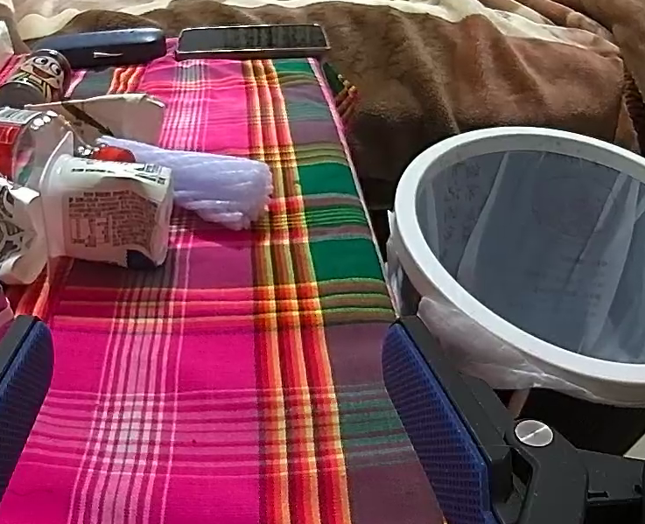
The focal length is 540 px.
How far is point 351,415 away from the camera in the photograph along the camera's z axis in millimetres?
203

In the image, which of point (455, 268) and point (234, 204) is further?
point (455, 268)

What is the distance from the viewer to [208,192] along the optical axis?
283 mm

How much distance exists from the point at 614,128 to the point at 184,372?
776mm

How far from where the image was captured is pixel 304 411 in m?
0.202

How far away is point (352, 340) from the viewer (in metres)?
0.233

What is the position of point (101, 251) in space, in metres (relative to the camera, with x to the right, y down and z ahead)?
(-0.106, -0.004, 0.246)

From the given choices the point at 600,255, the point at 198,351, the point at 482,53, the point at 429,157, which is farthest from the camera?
the point at 482,53

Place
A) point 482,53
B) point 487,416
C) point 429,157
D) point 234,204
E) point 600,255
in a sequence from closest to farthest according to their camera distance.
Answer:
point 487,416
point 234,204
point 429,157
point 600,255
point 482,53

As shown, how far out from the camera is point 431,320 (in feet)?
0.824

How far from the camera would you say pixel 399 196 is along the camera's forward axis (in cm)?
30.9

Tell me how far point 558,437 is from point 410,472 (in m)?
0.112

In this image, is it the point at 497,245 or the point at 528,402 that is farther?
the point at 497,245

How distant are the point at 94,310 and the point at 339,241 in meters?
0.130

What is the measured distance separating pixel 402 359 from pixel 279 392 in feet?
0.347

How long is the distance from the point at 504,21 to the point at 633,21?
230 millimetres

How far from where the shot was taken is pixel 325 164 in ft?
1.135

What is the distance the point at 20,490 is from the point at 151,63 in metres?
0.435

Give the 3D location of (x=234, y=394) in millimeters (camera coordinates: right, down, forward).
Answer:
(-33, 52, 205)

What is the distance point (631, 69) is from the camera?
28.28 inches

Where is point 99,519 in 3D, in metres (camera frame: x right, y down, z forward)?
(-0.070, 0.090, 0.158)

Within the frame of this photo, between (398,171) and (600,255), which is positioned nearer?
(600,255)

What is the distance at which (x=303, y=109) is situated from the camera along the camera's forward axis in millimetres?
408
